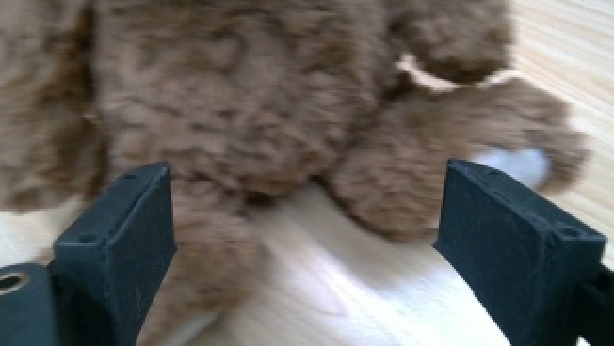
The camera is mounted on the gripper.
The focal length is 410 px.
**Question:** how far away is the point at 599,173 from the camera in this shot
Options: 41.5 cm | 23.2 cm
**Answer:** 23.2 cm

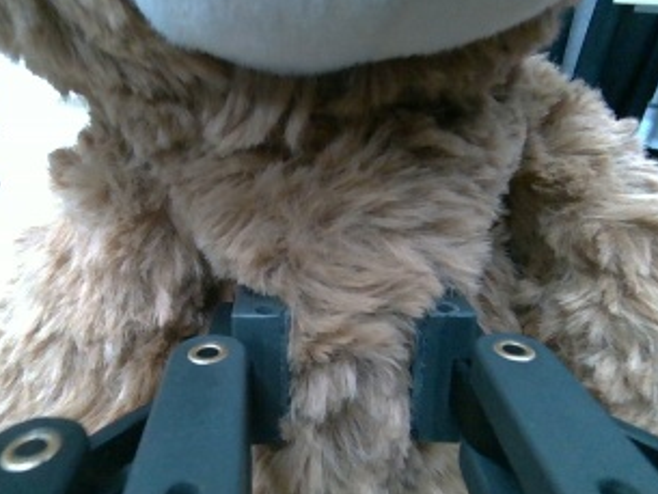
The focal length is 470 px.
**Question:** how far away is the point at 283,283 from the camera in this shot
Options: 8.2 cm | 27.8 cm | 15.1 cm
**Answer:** 8.2 cm

